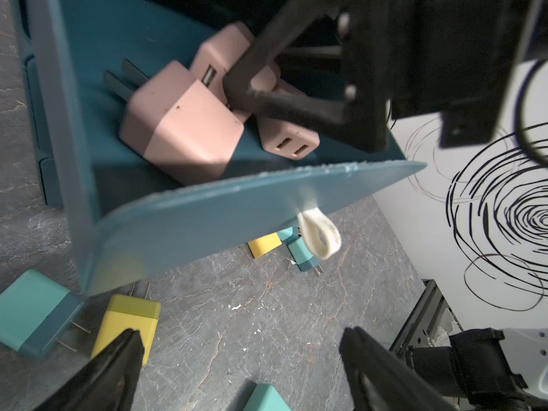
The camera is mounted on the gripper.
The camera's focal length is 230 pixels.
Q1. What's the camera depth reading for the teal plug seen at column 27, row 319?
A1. Around 15.5 cm.

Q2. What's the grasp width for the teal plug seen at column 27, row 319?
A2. Around 4.7 cm.

